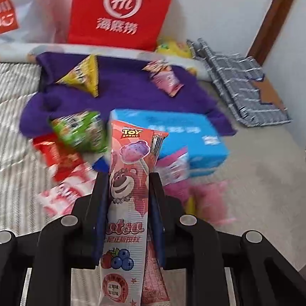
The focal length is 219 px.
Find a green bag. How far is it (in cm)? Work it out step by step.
Pixel: (80, 131)
Edge pixels: (75, 114), (85, 152)
Size in pixels = √((85 - 75)² + (152 - 114)²) = 39 px
True size ≈ 4.8 cm
Distance = focal length · true size / size in pixels = 219 · 4.8 / 39 = 27.0 cm
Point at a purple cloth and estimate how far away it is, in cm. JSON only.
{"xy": [124, 90], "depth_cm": 43.3}
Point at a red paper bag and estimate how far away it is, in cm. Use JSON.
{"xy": [124, 1], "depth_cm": 44.9}
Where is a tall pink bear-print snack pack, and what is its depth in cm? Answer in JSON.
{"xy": [129, 196], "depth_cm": 9.9}
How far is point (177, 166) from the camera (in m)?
0.223
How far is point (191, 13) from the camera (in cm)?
60.5
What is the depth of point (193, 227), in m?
0.068
